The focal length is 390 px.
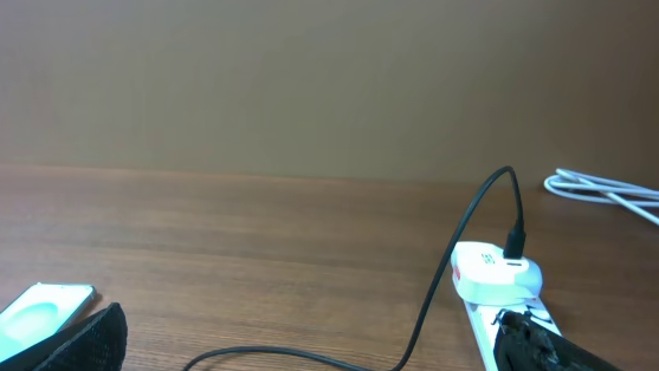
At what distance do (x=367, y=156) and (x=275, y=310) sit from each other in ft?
1.118

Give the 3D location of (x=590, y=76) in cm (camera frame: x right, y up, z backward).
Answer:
(37.9, 15.9, -57.0)

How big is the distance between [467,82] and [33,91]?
27.49 inches

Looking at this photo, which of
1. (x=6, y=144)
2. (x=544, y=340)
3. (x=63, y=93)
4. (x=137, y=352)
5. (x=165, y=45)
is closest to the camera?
(x=544, y=340)

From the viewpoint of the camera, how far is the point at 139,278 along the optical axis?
0.395 metres

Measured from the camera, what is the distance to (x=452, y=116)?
0.603m

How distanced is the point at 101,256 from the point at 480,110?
559 mm

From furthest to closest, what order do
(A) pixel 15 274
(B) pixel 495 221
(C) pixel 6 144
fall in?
(C) pixel 6 144, (B) pixel 495 221, (A) pixel 15 274

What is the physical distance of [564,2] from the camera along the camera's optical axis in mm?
531

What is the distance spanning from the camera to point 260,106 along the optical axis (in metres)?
0.609

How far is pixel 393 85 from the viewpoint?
587 millimetres

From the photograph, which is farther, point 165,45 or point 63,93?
point 63,93

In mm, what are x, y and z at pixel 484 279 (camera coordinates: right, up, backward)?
(133, -81, -336)

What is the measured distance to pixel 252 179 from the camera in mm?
639

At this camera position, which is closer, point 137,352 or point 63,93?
point 137,352

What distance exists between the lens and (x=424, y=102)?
59.6 centimetres

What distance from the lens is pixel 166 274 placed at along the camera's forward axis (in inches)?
15.88

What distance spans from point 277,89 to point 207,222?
234mm

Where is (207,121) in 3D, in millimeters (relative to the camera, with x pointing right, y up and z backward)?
(-200, 106, -622)

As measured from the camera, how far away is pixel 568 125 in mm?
603

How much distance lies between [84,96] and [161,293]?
16.53 inches

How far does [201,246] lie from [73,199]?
25.2cm

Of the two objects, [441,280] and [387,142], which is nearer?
[441,280]
